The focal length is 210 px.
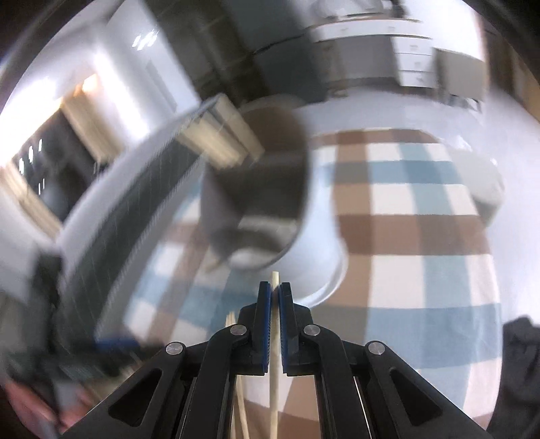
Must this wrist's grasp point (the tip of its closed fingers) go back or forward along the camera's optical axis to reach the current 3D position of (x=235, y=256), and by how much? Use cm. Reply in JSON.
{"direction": "forward", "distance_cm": 3.7}

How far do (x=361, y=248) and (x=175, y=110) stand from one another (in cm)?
270.8

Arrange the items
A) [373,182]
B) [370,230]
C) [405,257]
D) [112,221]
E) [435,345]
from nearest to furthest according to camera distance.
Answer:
1. [435,345]
2. [405,257]
3. [370,230]
4. [373,182]
5. [112,221]

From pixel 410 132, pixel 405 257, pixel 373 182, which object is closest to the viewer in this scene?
pixel 405 257

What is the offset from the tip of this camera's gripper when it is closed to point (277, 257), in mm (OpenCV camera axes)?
(0, -22, 5)

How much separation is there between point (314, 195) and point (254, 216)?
0.290 feet

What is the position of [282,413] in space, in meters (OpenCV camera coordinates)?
(0.008, 0.178, 0.151)

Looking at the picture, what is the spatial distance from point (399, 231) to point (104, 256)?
0.766 meters

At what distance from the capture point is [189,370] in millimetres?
63

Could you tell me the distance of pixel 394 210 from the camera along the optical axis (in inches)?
9.81

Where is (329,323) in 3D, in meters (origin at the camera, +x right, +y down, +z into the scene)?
(0.057, 0.092, 0.197)

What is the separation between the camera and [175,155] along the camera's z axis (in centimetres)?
76.1

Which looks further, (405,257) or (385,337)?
(405,257)

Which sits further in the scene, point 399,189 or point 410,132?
point 410,132

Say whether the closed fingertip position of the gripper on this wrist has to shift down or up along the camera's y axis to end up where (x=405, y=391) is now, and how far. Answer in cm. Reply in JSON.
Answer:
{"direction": "down", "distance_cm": 1.8}

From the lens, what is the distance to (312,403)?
15.0 cm

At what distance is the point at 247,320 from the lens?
91mm

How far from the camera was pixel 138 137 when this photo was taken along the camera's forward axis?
223.1 cm

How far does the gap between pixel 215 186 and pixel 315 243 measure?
0.346ft

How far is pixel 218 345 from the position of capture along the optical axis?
0.227 feet

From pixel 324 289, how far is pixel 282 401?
12.7cm

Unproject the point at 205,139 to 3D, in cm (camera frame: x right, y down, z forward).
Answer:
(-6.3, -8.5, 16.7)

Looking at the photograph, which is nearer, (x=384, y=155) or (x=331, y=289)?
(x=331, y=289)

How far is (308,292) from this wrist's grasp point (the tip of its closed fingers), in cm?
7.2

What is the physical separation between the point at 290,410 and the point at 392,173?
352mm

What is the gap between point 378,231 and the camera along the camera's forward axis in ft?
0.790

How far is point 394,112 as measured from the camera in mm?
1097
